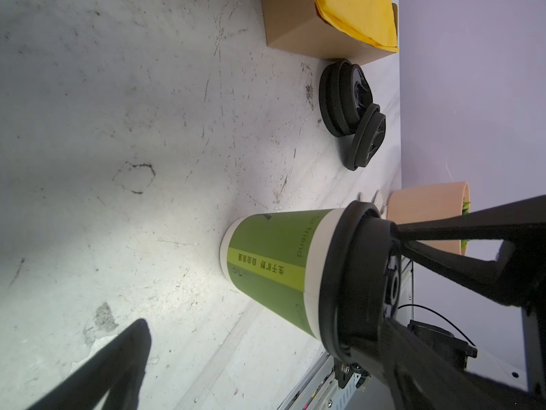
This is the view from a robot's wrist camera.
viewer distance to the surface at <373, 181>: 42.9 centimetres
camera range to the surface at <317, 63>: 28.6 centimetres
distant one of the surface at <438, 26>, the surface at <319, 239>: the surface at <438, 26>
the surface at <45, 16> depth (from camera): 11.5 centimetres
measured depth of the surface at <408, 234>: 14.6 centimetres
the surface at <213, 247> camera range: 19.5 centimetres
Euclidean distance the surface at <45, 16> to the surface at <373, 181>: 44.0 centimetres
